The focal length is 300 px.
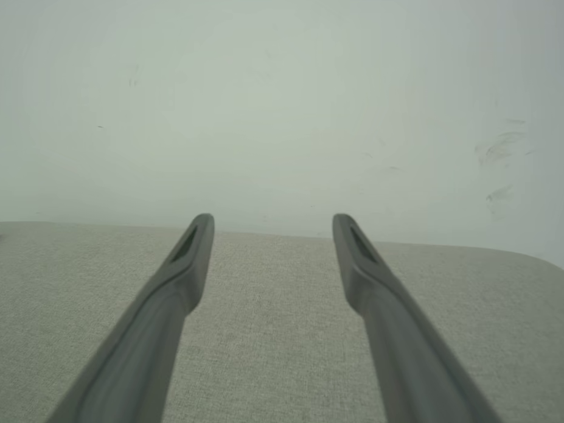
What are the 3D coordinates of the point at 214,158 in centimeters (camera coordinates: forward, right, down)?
(66.0, -15.2, -11.9)

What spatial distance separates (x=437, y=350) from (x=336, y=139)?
0.581m

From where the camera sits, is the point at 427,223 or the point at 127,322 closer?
the point at 127,322

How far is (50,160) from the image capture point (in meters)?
0.723

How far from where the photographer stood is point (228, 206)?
702 millimetres

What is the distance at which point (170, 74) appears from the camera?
23.67 inches

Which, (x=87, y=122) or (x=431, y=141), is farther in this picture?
(x=87, y=122)

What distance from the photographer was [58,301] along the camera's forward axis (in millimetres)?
329

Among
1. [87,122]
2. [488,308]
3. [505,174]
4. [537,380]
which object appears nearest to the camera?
[537,380]

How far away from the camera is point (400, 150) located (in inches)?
23.69

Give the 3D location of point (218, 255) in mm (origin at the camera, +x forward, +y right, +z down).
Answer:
(425, -92, 64)

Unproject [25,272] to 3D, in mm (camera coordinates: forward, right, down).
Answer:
(386, -353, 84)

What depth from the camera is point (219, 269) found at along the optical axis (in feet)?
1.289

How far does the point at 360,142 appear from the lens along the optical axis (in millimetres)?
605

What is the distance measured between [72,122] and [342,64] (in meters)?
0.625

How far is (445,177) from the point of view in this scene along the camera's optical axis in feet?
2.002

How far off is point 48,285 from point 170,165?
381mm

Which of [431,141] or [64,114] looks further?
[64,114]

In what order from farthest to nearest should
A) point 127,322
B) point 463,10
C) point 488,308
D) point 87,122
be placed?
point 87,122
point 463,10
point 488,308
point 127,322

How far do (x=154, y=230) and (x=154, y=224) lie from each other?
24.4 centimetres

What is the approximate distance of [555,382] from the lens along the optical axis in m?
0.246

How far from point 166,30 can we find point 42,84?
1.114 feet

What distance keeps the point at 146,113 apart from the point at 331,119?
404mm
